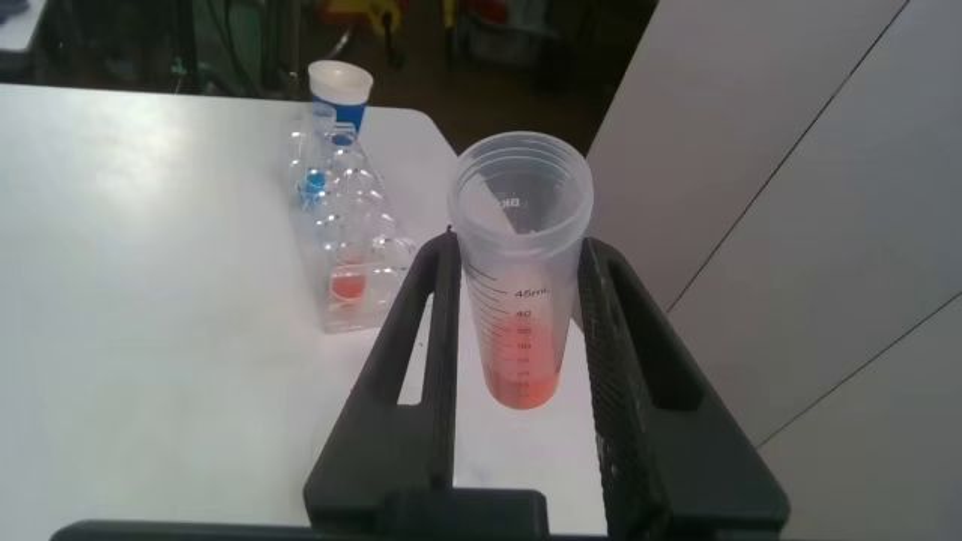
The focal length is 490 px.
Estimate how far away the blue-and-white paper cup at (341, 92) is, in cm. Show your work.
Actual span ≈ 7.1 cm
Edges: (310, 84), (367, 100)
Apparent span = √((367 − 310)² + (100 − 84)²) = 59 px
Depth = focal length × actual span ÷ apparent span = 490 × 7.1 ÷ 59 = 59.0 cm
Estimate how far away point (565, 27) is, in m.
3.135
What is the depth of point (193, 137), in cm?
58.3
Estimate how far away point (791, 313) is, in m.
1.080
